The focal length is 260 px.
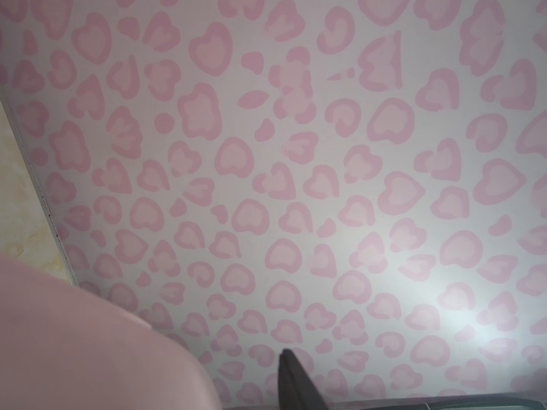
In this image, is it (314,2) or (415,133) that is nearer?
(314,2)

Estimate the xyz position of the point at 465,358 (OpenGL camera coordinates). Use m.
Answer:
(0.377, -0.291, -0.595)

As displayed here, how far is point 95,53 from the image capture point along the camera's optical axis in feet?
1.371

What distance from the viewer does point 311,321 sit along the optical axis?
0.566 m

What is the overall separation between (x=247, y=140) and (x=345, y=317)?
387 mm

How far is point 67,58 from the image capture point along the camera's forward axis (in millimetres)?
416

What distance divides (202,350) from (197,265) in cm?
20.2

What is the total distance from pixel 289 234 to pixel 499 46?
1.329ft

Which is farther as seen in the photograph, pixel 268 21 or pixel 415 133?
pixel 415 133

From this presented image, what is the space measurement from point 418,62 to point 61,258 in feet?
2.250

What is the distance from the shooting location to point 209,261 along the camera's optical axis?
52.5 cm

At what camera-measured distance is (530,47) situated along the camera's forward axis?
1.504 ft

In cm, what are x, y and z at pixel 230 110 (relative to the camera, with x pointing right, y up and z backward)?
(-7.8, 15.3, -45.5)

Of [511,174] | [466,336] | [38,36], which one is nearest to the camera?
[38,36]

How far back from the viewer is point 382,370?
1.956 ft

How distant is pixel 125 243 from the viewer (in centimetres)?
50.6

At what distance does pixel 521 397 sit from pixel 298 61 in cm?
74.8

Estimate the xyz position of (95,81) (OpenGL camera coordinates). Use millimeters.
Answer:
(-316, 207, -429)

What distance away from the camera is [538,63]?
46.5 cm

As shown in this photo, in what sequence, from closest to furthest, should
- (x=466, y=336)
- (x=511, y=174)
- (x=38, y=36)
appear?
1. (x=38, y=36)
2. (x=511, y=174)
3. (x=466, y=336)

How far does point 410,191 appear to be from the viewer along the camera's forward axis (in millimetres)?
507

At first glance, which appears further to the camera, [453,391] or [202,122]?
[453,391]

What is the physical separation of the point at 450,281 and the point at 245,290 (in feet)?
1.271
